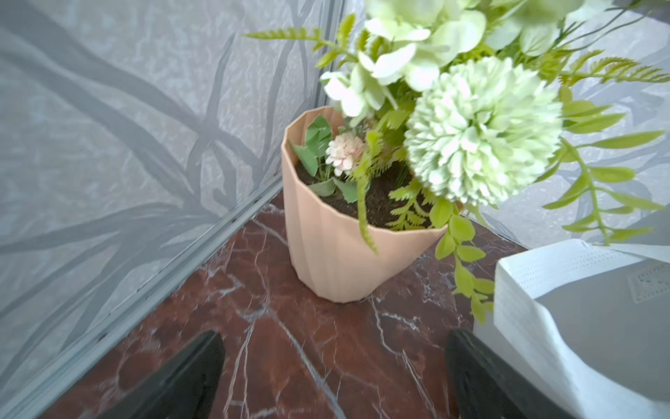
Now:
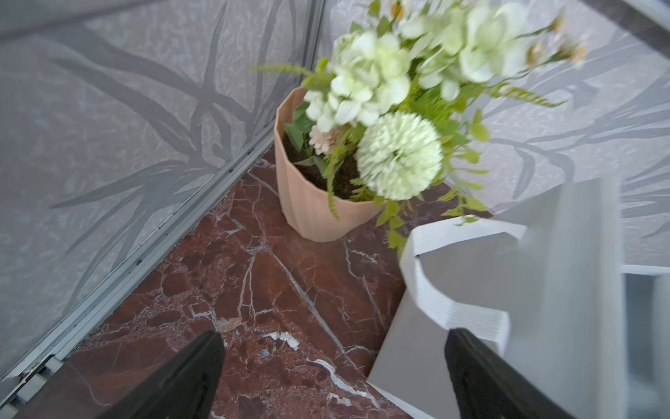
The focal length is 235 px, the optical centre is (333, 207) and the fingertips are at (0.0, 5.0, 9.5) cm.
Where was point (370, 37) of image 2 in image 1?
out of view
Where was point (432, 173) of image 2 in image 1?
[551, 144]
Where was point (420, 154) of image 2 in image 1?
[528, 111]
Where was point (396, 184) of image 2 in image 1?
[489, 167]
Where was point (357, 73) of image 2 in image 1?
[403, 7]
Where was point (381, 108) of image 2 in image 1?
[443, 58]
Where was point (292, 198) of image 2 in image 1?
[305, 237]
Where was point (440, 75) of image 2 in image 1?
[518, 21]
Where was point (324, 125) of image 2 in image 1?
[351, 105]
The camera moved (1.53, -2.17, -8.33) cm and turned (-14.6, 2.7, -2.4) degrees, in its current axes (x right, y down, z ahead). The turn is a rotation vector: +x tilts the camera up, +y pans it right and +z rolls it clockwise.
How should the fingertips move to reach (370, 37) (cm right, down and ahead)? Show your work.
Match in image 1: out of view, so can't triangulate
Depth by eye: about 16.4 cm
Right of the camera: about 2.6 cm
Down from the camera: about -11.2 cm
From the fingertips = (right, down, depth) - fingertips = (2.6, -11.2, 16.4) - (0.0, 5.0, 9.5) = (2.6, -16.2, 6.9) cm
Between the fingers? no
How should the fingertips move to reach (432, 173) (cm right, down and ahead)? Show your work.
Match in image 1: (551, 144)
Lens distortion: small
Corrected for the turn = (551, 144) rotated by (14.6, -2.7, 2.4) degrees = (556, 88)
Parallax in x = 556 - 432 = 124 px
Pixels from centre = 556 - 333 = 223 px
Depth = (focal length * move right - pixels from centre * move ahead) / parallax = (235 * 1.53 - 223 * (-8.33)) / 124 = (359.55 - (-1857.59)) / 124 = 2217.14 / 124 = 17.9 cm
Right of the camera: about 7.5 cm
Down from the camera: about -2.4 cm
From the fingertips = (right, down, depth) - fingertips = (7.5, -2.4, 17.9) - (0.0, 5.0, 9.5) = (7.5, -7.4, 8.4) cm
Between the fingers? no
